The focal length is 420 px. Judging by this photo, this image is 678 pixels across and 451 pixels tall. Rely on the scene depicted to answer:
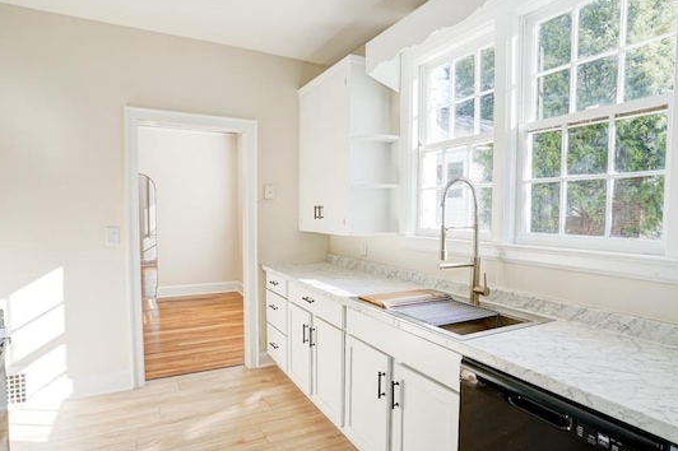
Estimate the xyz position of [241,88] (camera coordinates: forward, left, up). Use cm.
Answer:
(343, 78, 110)

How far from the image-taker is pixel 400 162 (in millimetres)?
2824

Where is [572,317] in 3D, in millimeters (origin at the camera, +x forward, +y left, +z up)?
(1673, -963, -380)

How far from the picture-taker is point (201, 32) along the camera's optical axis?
124 inches

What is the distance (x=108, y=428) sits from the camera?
2.58 metres

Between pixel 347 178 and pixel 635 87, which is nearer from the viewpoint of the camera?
pixel 635 87

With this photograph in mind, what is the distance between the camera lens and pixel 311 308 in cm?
265

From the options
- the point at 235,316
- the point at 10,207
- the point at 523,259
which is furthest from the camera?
the point at 235,316

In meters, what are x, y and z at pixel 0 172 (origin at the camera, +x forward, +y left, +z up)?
(2.78, 2.17, 0.34)

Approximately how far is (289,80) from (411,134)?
1389mm

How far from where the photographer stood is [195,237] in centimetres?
655

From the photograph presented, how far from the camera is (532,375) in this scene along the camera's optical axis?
1.19m

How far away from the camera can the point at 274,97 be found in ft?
11.7

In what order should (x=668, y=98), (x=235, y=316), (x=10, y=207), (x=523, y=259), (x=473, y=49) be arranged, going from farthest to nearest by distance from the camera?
(x=235, y=316) → (x=10, y=207) → (x=473, y=49) → (x=523, y=259) → (x=668, y=98)

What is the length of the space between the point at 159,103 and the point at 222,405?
2224mm

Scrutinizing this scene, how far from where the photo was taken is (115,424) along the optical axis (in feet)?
8.60

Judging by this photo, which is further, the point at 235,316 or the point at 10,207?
the point at 235,316

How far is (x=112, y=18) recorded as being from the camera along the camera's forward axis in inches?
116

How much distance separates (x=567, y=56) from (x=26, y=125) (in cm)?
323

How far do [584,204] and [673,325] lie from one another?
0.59 meters

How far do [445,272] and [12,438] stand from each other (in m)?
2.71

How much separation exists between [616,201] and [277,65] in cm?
280

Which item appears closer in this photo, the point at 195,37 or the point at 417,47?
the point at 417,47
